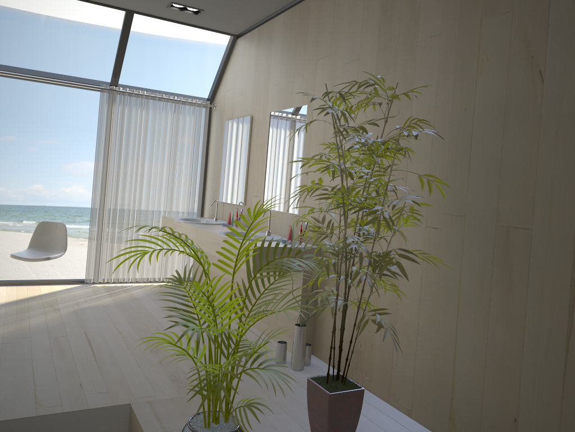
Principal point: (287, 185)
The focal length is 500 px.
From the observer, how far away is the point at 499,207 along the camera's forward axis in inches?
90.2

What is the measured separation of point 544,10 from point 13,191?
580 inches

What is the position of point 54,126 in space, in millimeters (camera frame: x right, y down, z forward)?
(-6716, -1724, 14342)

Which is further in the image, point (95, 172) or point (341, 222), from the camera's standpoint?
point (95, 172)

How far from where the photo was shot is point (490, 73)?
7.84 ft

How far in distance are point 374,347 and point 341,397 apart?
75cm

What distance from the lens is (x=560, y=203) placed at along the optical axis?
80.3 inches

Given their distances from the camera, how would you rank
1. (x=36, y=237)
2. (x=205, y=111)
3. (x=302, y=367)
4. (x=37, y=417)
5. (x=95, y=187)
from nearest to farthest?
(x=37, y=417)
(x=302, y=367)
(x=36, y=237)
(x=95, y=187)
(x=205, y=111)

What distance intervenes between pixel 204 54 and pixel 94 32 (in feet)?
10.7

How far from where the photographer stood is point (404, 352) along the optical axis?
2.76 metres

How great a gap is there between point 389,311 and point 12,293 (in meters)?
3.62

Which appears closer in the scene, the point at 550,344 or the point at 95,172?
the point at 550,344

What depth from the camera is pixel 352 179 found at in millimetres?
2254

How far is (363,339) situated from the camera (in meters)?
3.09

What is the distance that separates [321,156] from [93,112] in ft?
45.1

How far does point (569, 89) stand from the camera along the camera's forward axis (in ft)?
6.69

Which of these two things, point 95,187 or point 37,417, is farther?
point 95,187

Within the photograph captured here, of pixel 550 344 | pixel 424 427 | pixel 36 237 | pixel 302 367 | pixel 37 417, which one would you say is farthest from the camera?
pixel 36 237

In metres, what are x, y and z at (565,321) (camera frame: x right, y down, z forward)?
(1.11, 0.54, 1.98)

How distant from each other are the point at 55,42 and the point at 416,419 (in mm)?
14780

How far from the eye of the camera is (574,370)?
1940 mm

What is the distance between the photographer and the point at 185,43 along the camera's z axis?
608 inches

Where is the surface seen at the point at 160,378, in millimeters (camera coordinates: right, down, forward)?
(-751, 1137, 2946)
